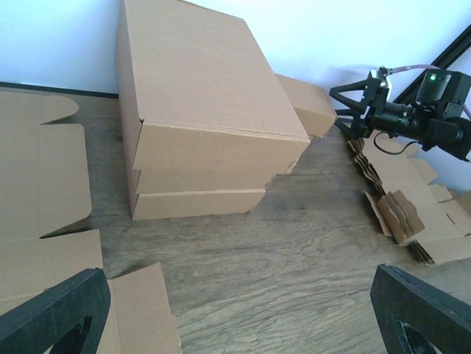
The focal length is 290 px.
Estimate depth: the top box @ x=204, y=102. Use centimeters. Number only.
28.4
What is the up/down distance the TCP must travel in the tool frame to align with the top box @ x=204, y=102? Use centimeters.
2.0 up
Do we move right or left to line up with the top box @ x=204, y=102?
left
